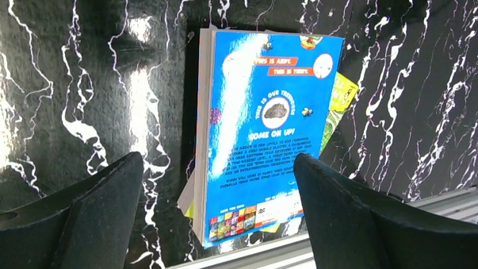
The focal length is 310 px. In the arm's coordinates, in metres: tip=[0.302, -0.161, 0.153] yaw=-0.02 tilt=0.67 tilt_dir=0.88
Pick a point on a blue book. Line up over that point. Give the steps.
Blue book: pixel (265, 83)
Spot straight below the gripper: (151, 89)
Offset right in the picture ≈ 0.087 m
Offset up in the picture ≈ 0.009 m
Picture right, in the arm's axes = (cos(yaw), sin(yaw)) = (cos(-0.02), sin(-0.02)) = (1.000, -0.020)
Picture up, in the arm's axes = (-sin(yaw), cos(yaw)) = (0.020, 1.000)
Move = offset right × picture right + offset up × picture up = 0.087 × (1.000, -0.020) + 0.009 × (0.020, 1.000) = (0.087, 0.007) m
Goal = tip + move = (0.302, -0.161) + (0.087, 0.007) = (0.389, -0.154) m
Distance to move = √(0.087² + 0.007²) = 0.087 m
Lined up already (within 0.02 m)? 0.087 ≥ 0.02, so no
